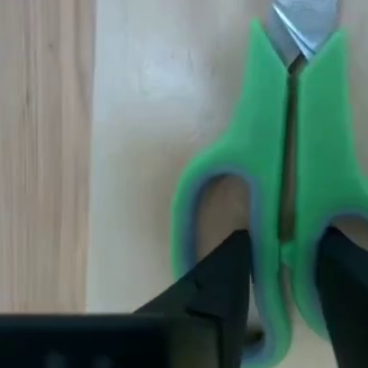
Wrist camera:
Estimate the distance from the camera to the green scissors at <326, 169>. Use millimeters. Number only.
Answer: 88
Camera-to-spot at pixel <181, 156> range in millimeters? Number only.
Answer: 106
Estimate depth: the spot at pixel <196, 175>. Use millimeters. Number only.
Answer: 99
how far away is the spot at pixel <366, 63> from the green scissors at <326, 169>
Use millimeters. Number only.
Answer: 27
